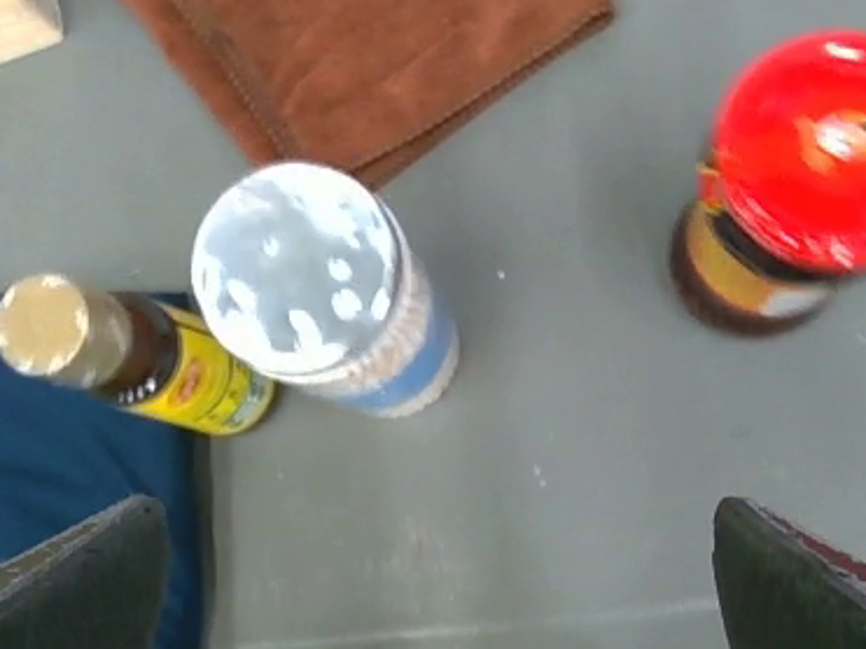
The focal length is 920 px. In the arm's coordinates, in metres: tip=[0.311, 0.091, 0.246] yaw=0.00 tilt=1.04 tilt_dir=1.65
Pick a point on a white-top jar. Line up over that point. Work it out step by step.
White-top jar: pixel (299, 269)
Spot straight below the gripper: (519, 535)
Error right in the image ≈ -0.050 m
Error up in the image ≈ 0.067 m
Image right, in the arm's axes = (cos(yaw), sin(yaw)) = (cos(0.00), sin(0.00)) = (1.000, 0.000)
Image up, in the arm's axes = (-sin(yaw), cos(yaw)) = (0.000, 1.000)
Move = error right × image right + error up × image up = -0.050 × (1.000, 0.000) + 0.067 × (0.000, 1.000) = (-0.050, 0.067) m
Target = tip + move = (0.311, 0.091) + (-0.050, 0.067) = (0.261, 0.158) m
Length of the move = √((-0.050)² + 0.067²) = 0.084 m
Lined up already (within 0.02 m)? 0.084 ≥ 0.02, so no
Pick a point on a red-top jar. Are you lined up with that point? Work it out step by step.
Red-top jar: pixel (836, 152)
Spot straight below the gripper: (519, 535)
Error right in the image ≈ 0.093 m
Error up in the image ≈ 0.100 m
Image right, in the arm's axes = (cos(yaw), sin(yaw)) = (cos(0.00), sin(0.00)) = (1.000, 0.000)
Image up, in the arm's axes = (-sin(yaw), cos(yaw)) = (0.000, 1.000)
Move = error right × image right + error up × image up = 0.093 × (1.000, 0.000) + 0.100 × (0.000, 1.000) = (0.093, 0.100) m
Target = tip + move = (0.311, 0.091) + (0.093, 0.100) = (0.404, 0.191) m
Length of the move = √(0.093² + 0.100²) = 0.137 m
Lined up (within 0.02 m)? 0.137 ≥ 0.02, so no
